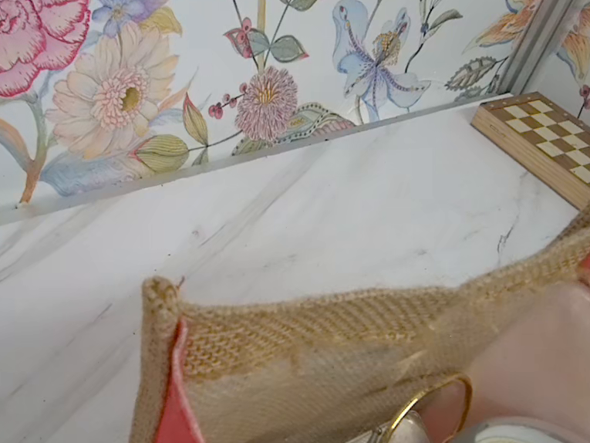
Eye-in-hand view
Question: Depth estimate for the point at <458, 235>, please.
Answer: 0.583 metres.

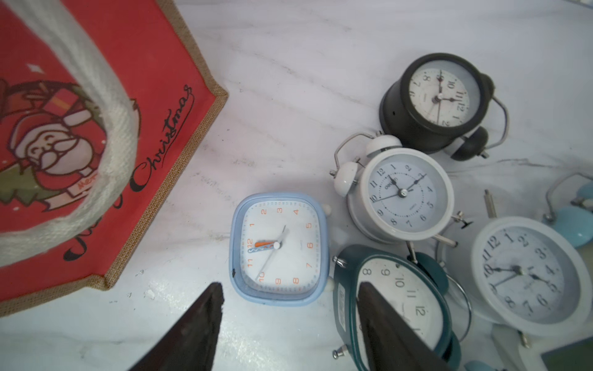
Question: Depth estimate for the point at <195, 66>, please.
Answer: 0.209 metres.

